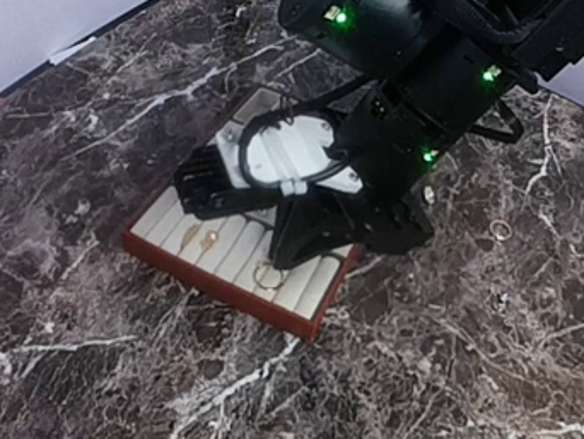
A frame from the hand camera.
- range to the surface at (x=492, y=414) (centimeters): 36.9
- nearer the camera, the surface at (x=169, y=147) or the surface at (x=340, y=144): surface at (x=340, y=144)
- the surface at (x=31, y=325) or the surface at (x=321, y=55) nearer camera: surface at (x=31, y=325)
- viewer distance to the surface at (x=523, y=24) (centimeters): 24.2
